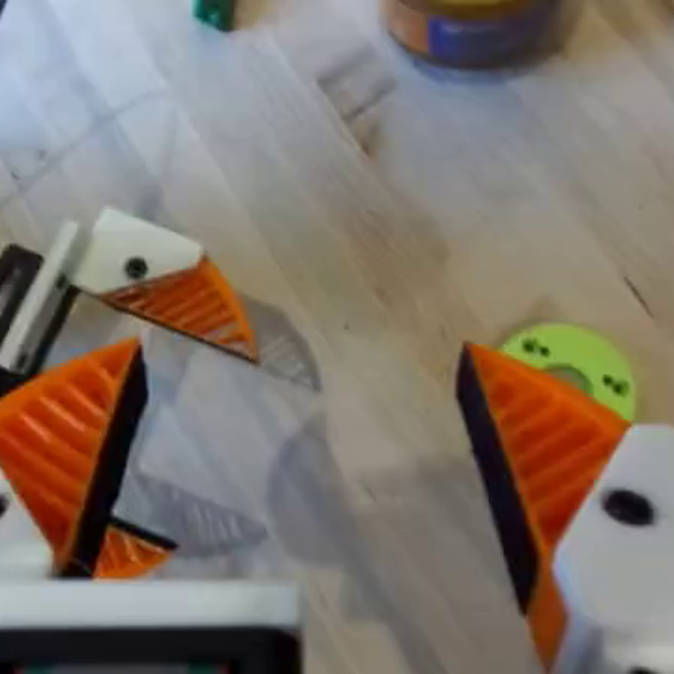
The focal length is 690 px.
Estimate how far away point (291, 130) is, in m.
0.49
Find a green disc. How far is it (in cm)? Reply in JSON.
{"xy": [564, 349], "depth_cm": 41.9}
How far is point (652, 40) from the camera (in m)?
0.45
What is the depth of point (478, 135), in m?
0.47
